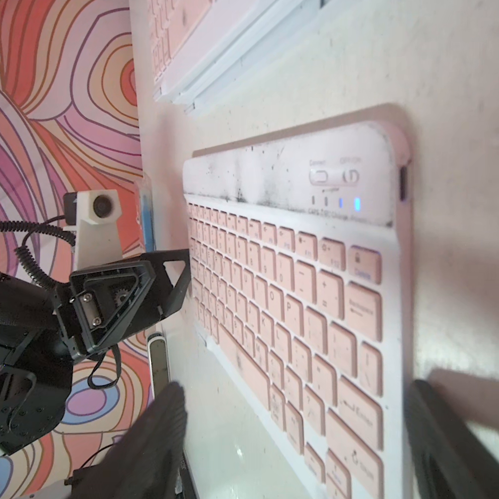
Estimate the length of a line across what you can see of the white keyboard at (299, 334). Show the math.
Physical span ≈ 15.3 cm
Edges: (296, 137), (302, 482)
Apparent span = √((302 - 296)² + (482 - 137)²) = 345 px
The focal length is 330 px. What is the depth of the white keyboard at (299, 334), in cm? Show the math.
Distance from the camera = focal length × physical span / apparent span = 330 × 15.3 / 345 = 14.6 cm
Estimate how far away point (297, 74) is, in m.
0.14
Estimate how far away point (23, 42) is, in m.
0.58
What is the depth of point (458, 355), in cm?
8.7
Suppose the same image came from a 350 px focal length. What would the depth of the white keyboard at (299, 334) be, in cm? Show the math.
Distance from the camera = focal length × physical span / apparent span = 350 × 15.3 / 345 = 15.5 cm
